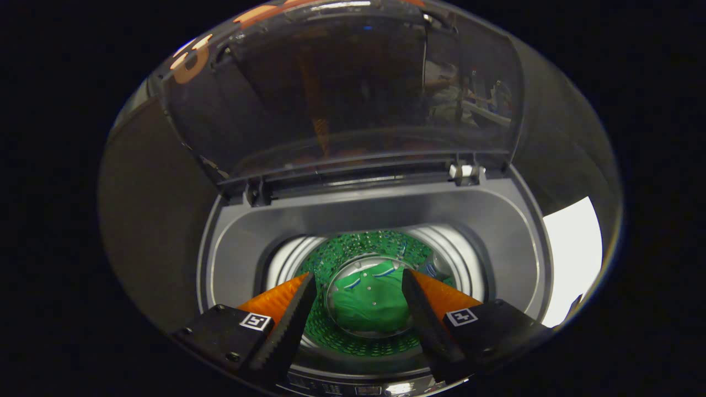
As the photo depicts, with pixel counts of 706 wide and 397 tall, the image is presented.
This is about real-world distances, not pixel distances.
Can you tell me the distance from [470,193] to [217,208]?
311mm

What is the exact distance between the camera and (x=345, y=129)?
0.16 metres

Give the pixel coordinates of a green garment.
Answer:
(370,302)

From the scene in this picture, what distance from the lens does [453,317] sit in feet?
0.21

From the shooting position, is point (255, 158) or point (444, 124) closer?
point (444, 124)

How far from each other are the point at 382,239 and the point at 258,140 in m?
0.20

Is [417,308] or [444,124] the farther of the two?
[444,124]

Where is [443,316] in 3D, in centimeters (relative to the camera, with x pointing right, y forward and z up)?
(4.7, 7.3, -7.0)

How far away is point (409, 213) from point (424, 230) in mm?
45

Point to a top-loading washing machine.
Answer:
(497, 231)

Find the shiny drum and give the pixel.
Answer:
[458,256]

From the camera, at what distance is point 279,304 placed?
0.303 ft

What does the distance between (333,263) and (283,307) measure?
124mm

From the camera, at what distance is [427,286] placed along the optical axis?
11.1 cm

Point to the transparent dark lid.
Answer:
(342, 94)

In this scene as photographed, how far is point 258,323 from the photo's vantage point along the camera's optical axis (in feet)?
0.20

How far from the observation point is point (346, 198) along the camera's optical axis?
17.1cm

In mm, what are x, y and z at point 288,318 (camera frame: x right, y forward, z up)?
(-39, 78, -74)

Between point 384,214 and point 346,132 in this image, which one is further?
point 384,214

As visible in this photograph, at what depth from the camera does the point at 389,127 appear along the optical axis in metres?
0.16

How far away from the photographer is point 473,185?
15.6 centimetres
